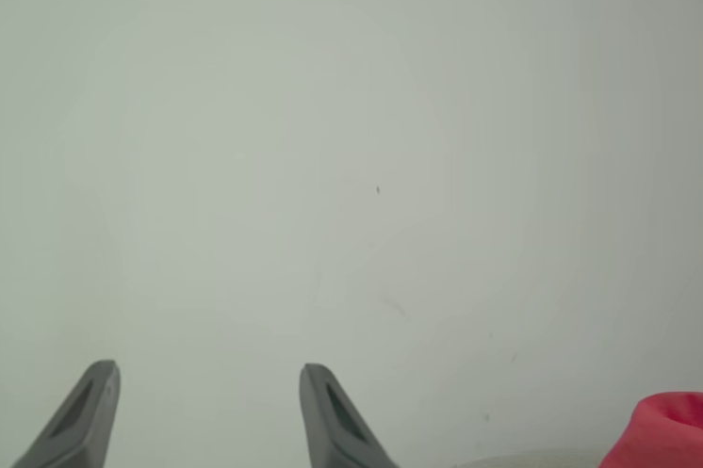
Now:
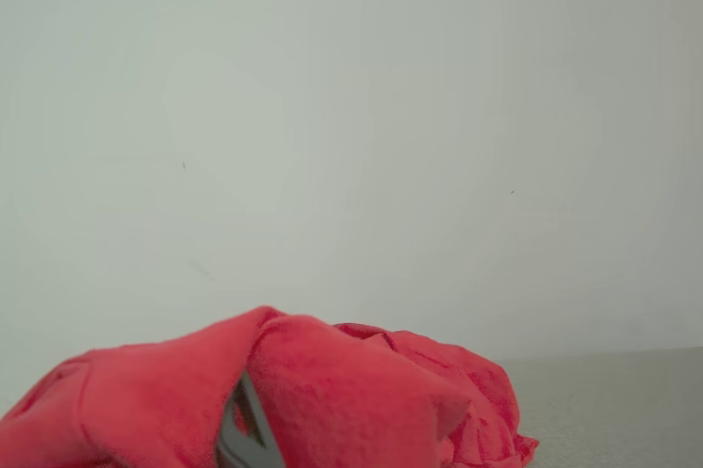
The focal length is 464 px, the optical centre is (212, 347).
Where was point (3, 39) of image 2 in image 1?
[186, 74]
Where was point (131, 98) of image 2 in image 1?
[321, 120]
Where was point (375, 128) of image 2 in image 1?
[637, 124]
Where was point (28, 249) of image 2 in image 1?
[203, 292]
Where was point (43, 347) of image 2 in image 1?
[214, 397]
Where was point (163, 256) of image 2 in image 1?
[352, 295]
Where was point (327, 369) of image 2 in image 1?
moved
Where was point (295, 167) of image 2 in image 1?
[524, 180]
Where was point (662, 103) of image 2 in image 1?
out of view
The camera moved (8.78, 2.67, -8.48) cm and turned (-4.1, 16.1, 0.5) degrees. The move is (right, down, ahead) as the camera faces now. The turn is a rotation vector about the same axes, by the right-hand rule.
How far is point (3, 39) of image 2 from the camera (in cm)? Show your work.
Match in image 1: (186, 74)
Lens distortion: too large to triangulate
Estimated depth ≈ 62.4 cm
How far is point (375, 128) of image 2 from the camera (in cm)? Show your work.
Match in image 1: (637, 124)
Lens distortion: too large to triangulate
Estimated depth ≈ 69.9 cm
